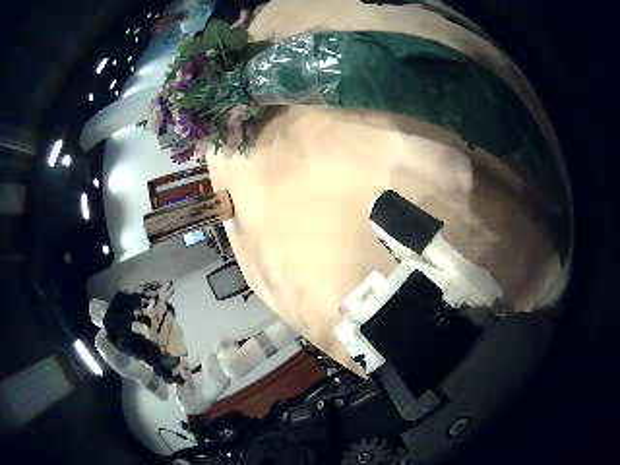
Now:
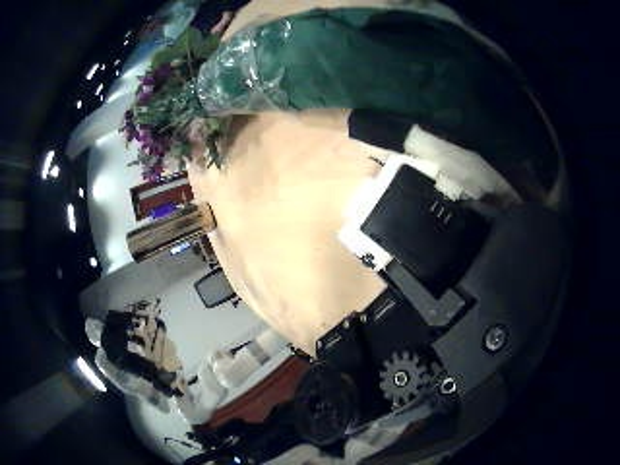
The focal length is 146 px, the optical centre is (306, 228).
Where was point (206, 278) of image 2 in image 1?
[219, 270]
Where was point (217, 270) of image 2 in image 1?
[231, 264]
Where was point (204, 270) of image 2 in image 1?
[217, 262]
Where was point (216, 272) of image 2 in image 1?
[229, 265]
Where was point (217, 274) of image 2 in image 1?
[231, 267]
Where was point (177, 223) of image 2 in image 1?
[194, 209]
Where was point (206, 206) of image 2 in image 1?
[225, 194]
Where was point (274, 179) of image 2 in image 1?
[301, 166]
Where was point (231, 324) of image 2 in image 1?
[240, 316]
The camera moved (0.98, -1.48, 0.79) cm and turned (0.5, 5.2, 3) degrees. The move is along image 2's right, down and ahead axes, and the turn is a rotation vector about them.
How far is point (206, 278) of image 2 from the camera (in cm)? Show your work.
Match in image 1: (219, 270)
Lens distortion: too large to triangulate
Depth by eye: about 175.6 cm
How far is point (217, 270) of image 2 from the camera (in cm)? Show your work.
Match in image 1: (231, 264)
Lens distortion: too large to triangulate
Depth by eye: about 186.2 cm
